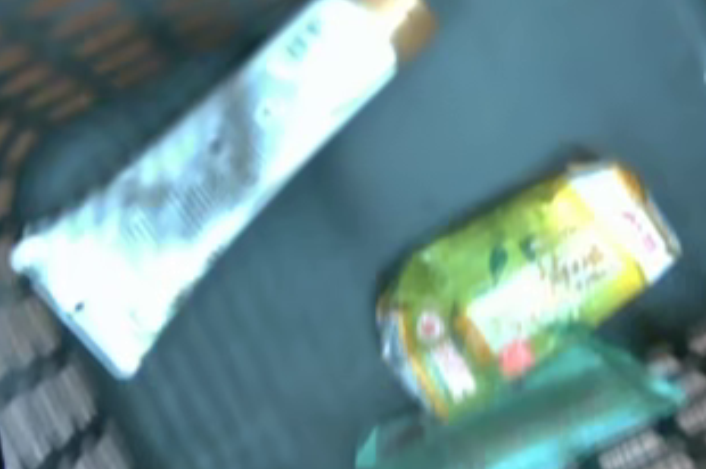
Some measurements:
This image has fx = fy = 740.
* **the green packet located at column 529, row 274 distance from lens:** 33 centimetres
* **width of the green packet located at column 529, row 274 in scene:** 7 centimetres
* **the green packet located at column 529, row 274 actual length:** 14 centimetres
